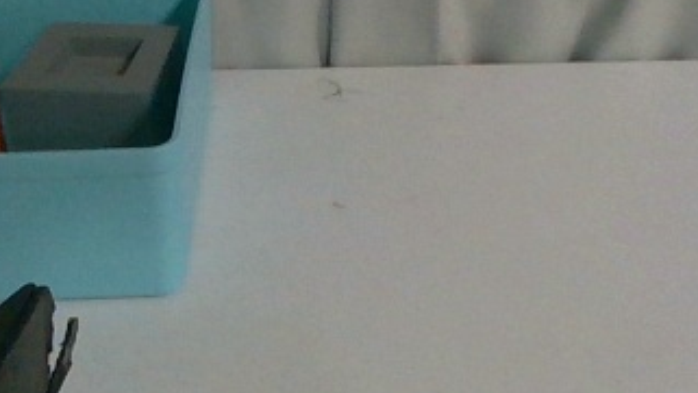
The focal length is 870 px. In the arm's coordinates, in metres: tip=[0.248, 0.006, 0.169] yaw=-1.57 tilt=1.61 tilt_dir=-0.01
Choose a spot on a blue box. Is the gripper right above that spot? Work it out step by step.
Blue box: at (53, 237)
Going straight down, the gripper lands: below the image
Offset right in the image: about -0.141 m
Offset up in the image: about 0.286 m
Image right, in the arm's axes = (cos(yaw), sin(yaw)) = (cos(-1.57), sin(-1.57)) = (0.001, -1.000)
Image up, in the arm's axes = (-sin(yaw), cos(yaw)) = (1.000, 0.001)
Move = offset right * image right + offset up * image up = -0.141 * (0.001, -1.000) + 0.286 * (1.000, 0.001) = (0.286, 0.141) m
New position = tip + move = (0.248, 0.006) + (0.286, 0.141) = (0.534, 0.147) m
Length of the move = sqrt(0.286^2 + 0.141^2) = 0.319 m
Lined up (within 0.02 m)? 0.319 >= 0.02, so no
